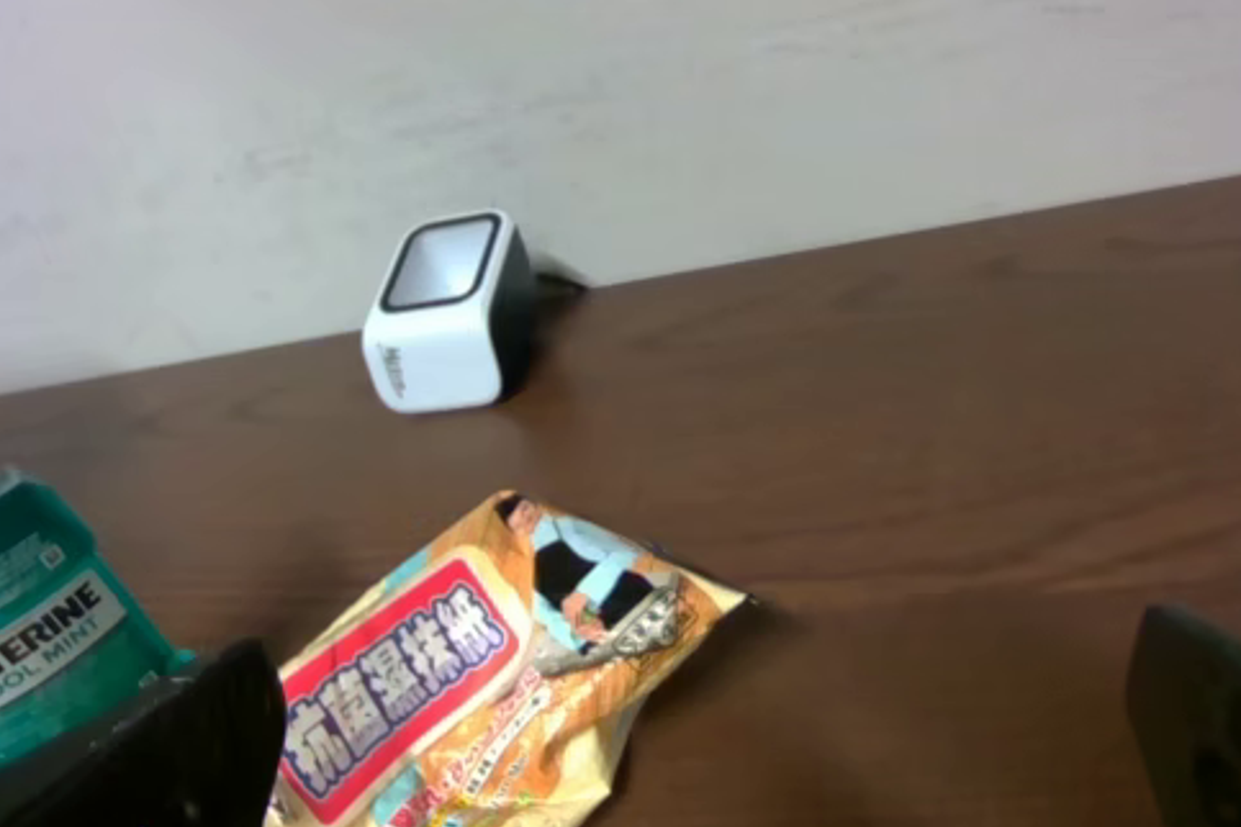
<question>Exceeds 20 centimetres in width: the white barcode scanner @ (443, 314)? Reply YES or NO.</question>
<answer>NO</answer>
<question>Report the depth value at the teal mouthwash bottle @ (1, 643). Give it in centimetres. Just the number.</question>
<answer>26.2</answer>
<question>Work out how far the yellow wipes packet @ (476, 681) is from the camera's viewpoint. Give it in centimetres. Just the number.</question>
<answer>26.4</answer>
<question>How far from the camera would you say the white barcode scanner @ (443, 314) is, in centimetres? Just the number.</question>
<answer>49.7</answer>
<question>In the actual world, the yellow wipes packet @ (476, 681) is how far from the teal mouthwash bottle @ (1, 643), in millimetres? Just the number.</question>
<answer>151</answer>
